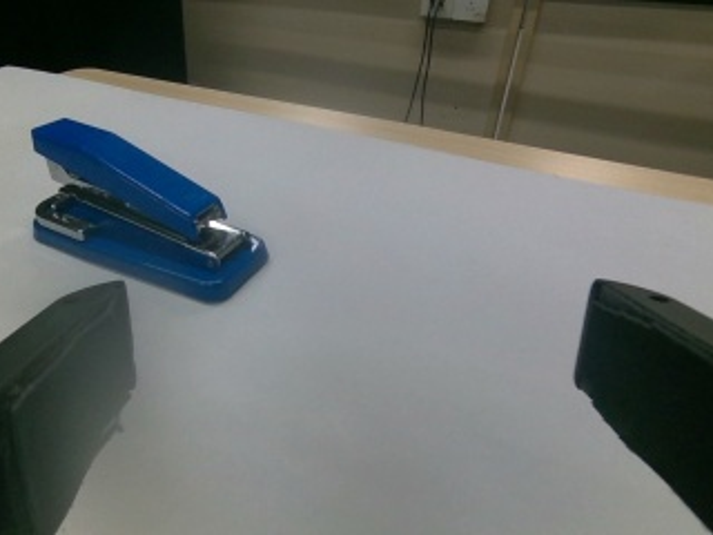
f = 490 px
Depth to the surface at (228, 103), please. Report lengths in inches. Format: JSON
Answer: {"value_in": 20.1}
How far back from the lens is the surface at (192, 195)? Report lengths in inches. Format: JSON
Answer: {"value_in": 9.0}
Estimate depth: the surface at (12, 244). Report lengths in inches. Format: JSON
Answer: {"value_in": 9.9}
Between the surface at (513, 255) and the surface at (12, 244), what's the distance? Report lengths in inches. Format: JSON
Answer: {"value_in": 10.9}
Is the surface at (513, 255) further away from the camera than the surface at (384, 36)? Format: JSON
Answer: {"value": false}
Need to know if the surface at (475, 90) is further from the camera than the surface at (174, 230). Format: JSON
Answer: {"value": true}
